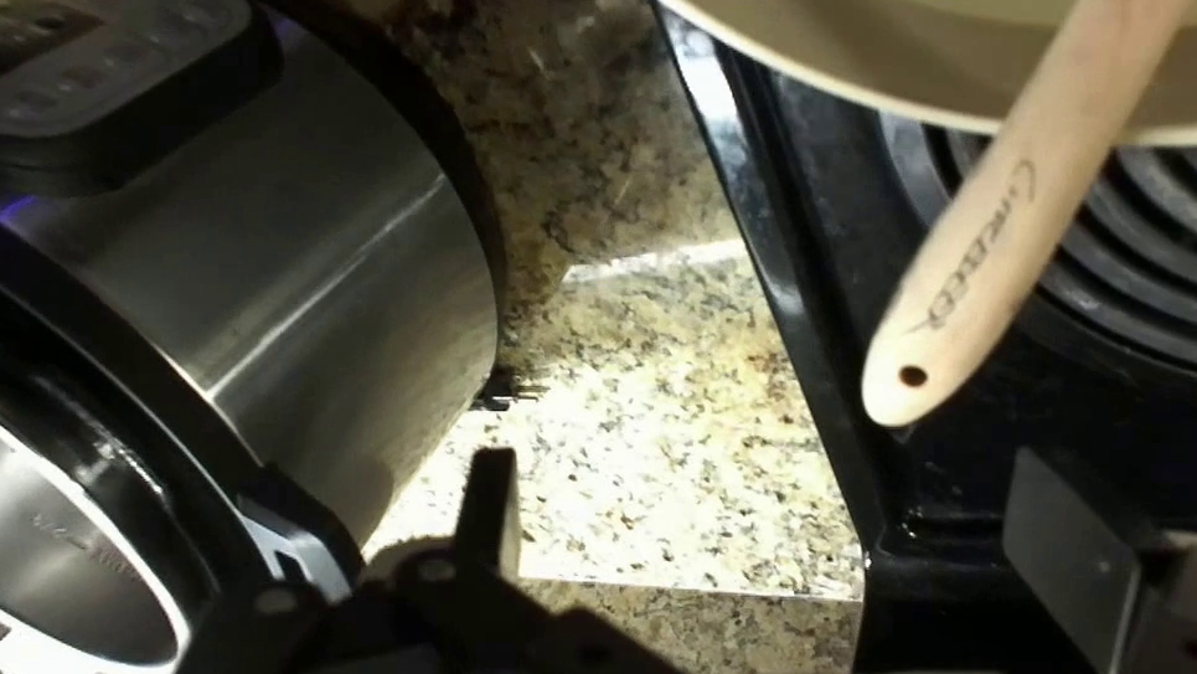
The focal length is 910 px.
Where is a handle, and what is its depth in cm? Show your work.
Location: (989, 246)
Endpoints: (990, 146), (1080, 202)
Size in pixels = √((1080 - 990)² + (202 - 146)²) = 106 px
True size ≈ 1.9 cm
Depth = focal length · true size / size in pixels = 910 · 1.9 / 106 = 16.3 cm
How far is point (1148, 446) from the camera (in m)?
0.29
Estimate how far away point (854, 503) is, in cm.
35.0
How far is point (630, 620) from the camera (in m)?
0.55
